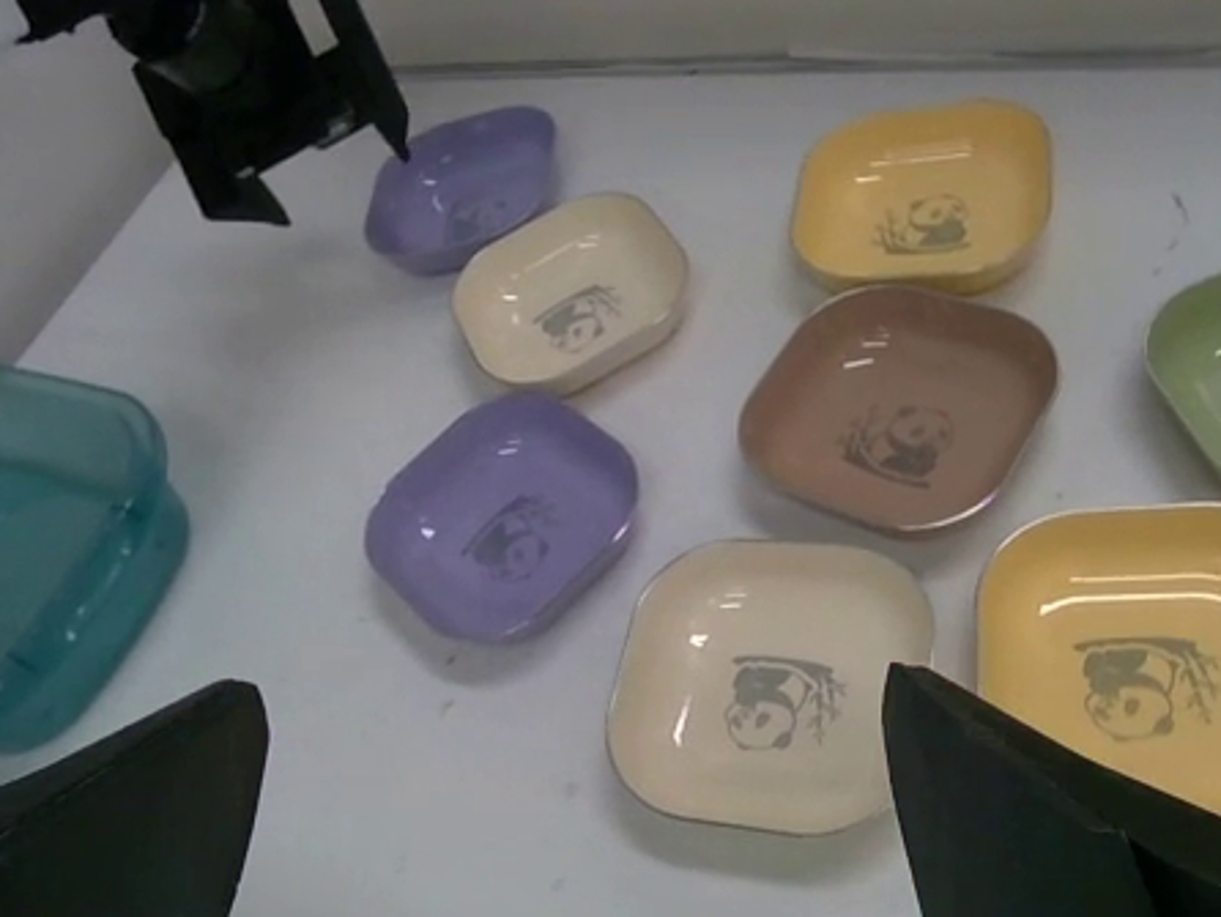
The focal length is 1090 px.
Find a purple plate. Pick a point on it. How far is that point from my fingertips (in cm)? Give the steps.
Where the fingertips would meet: at (572, 697), depth ≈ 14.9 cm
Purple plate: at (499, 524), depth ≈ 62.5 cm
Ahead = object depth − fingertip depth = 62.5 − 14.9 = 47.6 cm
Right of the fingertips ≈ -5.8 cm
Down from the fingertips ≈ -3.9 cm
Distance = √(ahead² + right² + down²) = √(47.6² + (-5.8)² + (-3.9)²) = 48.1 cm
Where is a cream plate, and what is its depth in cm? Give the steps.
Location: (759, 647)
Edges: (741, 825), (797, 544)
Size in the image = √((797 − 741)² + (825 − 544)²) = 287 px
Real size ≈ 14.1 cm
Depth = focal length × real size / size in the image = 1090 × 14.1 / 287 = 53.6 cm
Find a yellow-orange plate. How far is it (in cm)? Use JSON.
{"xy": [1181, 644], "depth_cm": 46.8}
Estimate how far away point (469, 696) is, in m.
0.57
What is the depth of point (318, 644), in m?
0.62
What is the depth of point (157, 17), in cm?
51.1
